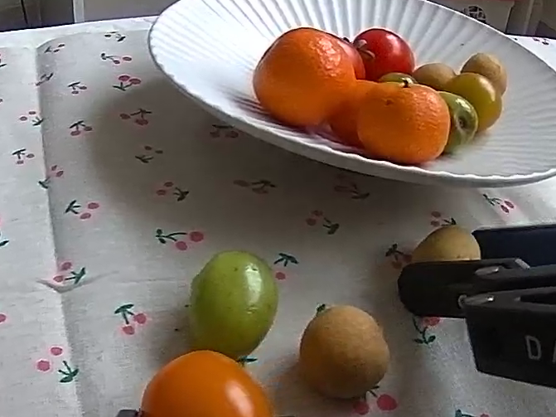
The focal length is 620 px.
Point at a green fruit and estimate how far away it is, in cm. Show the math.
Position in the image: (232, 297)
Edges: (190, 298), (276, 310)
Size in the image = √((276 - 190)² + (310 - 298)²) = 87 px
True size ≈ 2.6 cm
Depth = focal length · true size / size in the image = 620 · 2.6 / 87 = 18.5 cm
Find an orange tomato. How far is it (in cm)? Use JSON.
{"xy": [205, 413], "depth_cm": 14.1}
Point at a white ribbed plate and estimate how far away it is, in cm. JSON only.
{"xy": [209, 38], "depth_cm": 28.7}
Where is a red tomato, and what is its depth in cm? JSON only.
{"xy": [384, 53], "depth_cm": 28.0}
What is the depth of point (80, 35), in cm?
35.3
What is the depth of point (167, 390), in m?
0.146
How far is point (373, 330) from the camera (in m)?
0.177
